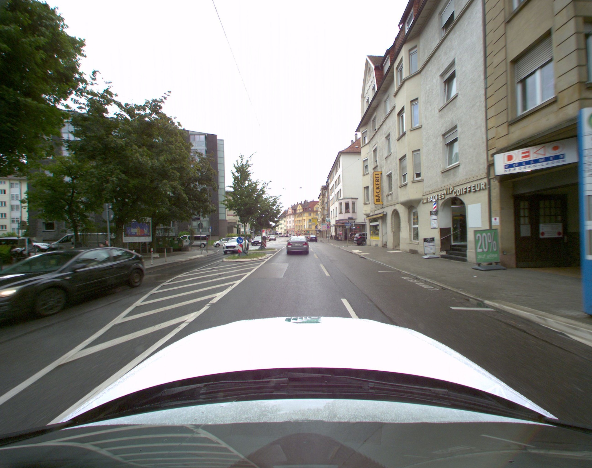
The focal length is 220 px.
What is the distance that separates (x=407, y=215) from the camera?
15685mm

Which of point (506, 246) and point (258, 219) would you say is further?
point (258, 219)

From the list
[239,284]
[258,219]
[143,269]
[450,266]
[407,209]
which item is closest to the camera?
[239,284]

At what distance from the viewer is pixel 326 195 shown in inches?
2537

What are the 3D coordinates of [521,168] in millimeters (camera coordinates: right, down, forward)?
(6760, -1919, 6764)

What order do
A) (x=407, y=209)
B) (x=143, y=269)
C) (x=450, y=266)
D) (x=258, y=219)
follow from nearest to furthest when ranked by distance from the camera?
1. (x=143, y=269)
2. (x=450, y=266)
3. (x=407, y=209)
4. (x=258, y=219)

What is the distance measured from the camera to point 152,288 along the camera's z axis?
7271 millimetres

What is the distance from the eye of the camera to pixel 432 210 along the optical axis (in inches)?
497

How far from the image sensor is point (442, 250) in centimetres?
1198

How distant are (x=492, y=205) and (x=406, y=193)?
603 cm

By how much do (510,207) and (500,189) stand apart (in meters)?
0.77

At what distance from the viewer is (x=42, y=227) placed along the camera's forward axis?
106ft

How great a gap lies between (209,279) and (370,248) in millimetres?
15399

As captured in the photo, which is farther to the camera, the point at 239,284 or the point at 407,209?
the point at 407,209

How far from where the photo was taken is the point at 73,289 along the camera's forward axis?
5403 mm

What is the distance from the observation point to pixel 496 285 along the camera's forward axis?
6.13 meters

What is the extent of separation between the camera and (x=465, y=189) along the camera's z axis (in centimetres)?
1001

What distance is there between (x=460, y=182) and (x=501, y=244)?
11.2ft

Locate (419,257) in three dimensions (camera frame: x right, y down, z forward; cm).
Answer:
(681, 138, 1268)

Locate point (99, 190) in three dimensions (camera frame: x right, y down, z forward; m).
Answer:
(-11.69, -2.44, 12.86)

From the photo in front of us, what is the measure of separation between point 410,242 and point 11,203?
3749 inches

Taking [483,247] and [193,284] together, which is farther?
[483,247]

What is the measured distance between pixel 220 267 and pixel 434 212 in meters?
12.0
